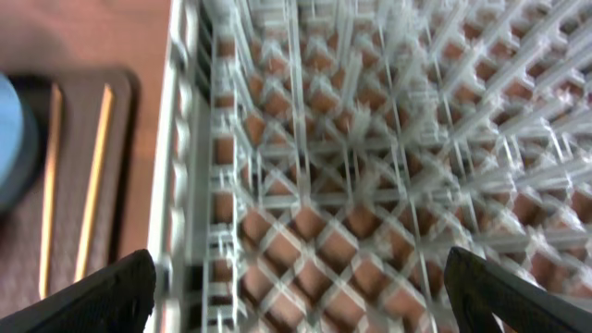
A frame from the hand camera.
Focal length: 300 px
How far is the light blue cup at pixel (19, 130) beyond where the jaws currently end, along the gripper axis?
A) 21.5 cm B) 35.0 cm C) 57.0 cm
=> A)
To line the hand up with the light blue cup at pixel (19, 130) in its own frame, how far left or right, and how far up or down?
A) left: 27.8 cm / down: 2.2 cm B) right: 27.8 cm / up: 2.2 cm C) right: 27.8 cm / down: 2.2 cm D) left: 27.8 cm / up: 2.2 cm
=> A)
